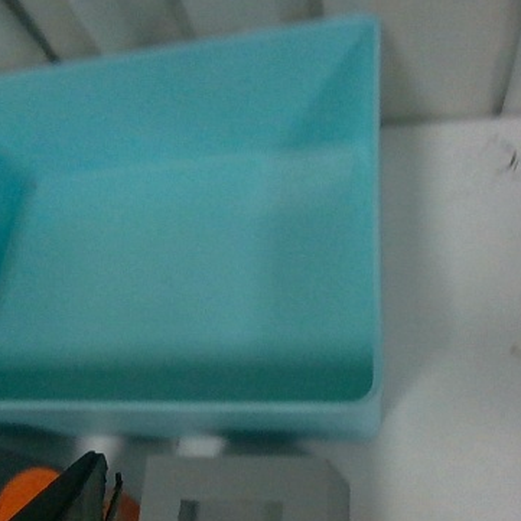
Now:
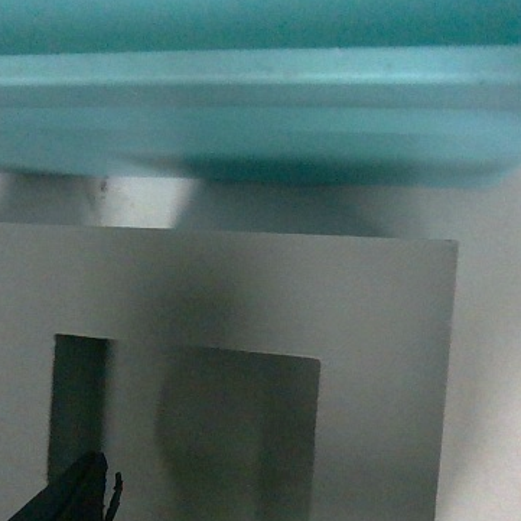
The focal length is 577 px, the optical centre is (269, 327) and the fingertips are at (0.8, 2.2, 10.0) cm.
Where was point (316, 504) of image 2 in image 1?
out of view
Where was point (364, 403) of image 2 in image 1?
[300, 518]
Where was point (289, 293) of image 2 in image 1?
[270, 477]
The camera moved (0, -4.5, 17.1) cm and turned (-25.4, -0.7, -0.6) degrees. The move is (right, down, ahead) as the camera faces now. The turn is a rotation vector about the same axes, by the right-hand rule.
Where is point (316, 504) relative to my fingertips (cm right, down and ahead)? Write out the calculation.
In image 1: out of view, so can't triangulate
Depth ≈ 9.7 cm
Right of the camera = (x - centre x) · depth / focal length = (316 - 269) · 9.7 / 577 = 0.8 cm
Down from the camera = (y - centre y) · depth / focal length = (504 - 327) · 9.7 / 577 = 3.0 cm
From the fingertips = (right, down, depth) - fingertips = (0.8, 3.0, 9.7) - (0.8, 2.2, 10.0) = (0.0, 0.8, -0.3) cm
Would the fingertips close on that exact spot? yes
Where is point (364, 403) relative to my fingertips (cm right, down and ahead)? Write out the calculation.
In image 1: (300, 518)
Lens distortion: small
Without the rotation = (300, 518) rotated by (25.4, 0.7, 0.6) degrees = (305, 256)
Parallax in y = 256 - 403 = -147 px
Pixels from centre = 256 - 327 = -71 px
Depth = (focal length · move down - pixels from centre · move ahead) / parallax = (577 · (-4.5) - (-71) · 17.1) / (-147) = (-2596.5 - (-1214.1)) / (-147) = -1382.4 / (-147) = 9.4 cm
Right of the camera = (x - centre x) · depth / focal length = (364 - 269) · 9.4 / 577 = 1.5 cm
Down from the camera = (y - centre y) · depth / focal length = (403 - 327) · 9.4 / 577 = 1.2 cm
From the fingertips = (right, down, depth) - fingertips = (1.5, 1.2, 9.4) - (0.8, 2.2, 10.0) = (0.7, -1.0, -0.6) cm
Would the fingertips close on that exact spot? maybe
